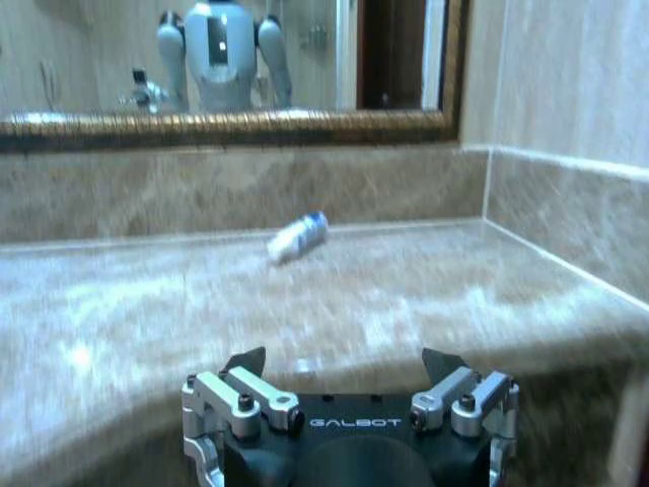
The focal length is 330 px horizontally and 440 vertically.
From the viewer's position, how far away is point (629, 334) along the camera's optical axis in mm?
397

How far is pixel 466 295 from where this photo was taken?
0.457 meters

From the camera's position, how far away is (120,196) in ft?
2.042

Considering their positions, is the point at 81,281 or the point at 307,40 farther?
the point at 307,40

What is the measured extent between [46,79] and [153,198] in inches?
82.96

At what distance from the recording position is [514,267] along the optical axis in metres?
0.529

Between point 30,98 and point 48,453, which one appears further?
point 30,98

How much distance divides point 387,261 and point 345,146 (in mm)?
217

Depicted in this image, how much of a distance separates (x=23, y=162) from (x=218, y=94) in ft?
2.632

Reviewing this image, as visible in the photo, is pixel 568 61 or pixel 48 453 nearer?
pixel 48 453

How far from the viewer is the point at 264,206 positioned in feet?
2.181

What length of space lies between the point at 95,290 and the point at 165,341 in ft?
0.597

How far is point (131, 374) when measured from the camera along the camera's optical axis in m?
0.327

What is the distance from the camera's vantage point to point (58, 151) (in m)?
0.596

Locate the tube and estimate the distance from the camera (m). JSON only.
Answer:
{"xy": [298, 236], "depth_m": 0.570}

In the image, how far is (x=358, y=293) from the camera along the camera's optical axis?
0.463 m

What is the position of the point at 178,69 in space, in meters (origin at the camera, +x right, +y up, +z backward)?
(-0.610, 0.557, -1.356)

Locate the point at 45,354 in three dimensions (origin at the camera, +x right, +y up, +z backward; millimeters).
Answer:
(-303, -85, -353)
